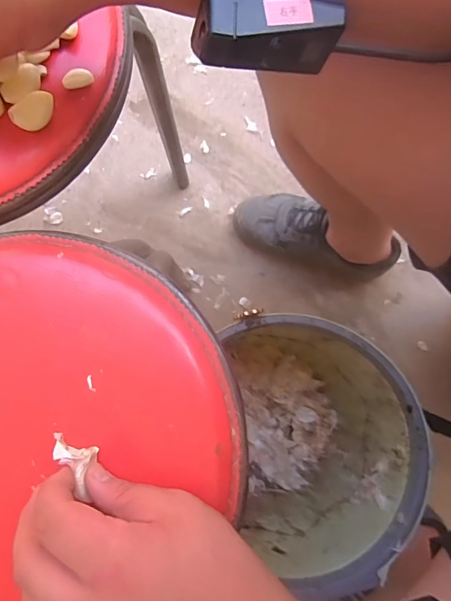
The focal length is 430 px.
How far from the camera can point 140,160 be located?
74.3cm

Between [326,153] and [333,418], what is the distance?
387mm

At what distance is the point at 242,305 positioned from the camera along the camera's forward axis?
0.721 m

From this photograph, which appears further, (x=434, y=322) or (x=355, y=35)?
(x=434, y=322)

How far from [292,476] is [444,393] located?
0.276 meters

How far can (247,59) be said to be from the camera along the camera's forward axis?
0.689 feet

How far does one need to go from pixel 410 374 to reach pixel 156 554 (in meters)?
0.609

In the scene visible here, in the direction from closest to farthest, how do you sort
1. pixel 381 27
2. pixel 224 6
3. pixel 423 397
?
pixel 224 6
pixel 381 27
pixel 423 397

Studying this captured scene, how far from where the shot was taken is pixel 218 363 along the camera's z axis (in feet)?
0.930

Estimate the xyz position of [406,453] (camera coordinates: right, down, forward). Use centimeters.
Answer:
(17.8, 15.4, 46.5)

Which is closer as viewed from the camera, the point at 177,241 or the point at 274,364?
the point at 274,364

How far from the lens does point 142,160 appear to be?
74.3 cm

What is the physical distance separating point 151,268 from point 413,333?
1.893ft

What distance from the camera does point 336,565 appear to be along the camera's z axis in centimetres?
43.9

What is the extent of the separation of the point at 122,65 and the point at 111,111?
0.122 feet

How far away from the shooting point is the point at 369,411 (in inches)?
21.12

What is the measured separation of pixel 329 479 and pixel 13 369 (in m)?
0.464

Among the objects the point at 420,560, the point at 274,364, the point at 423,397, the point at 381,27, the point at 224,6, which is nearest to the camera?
the point at 224,6

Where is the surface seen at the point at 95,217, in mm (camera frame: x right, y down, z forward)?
(-231, -145, 724)

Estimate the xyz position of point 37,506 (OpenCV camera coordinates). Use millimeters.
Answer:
(-94, 103, 202)

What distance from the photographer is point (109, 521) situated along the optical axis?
20.4cm

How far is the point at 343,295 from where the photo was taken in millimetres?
748
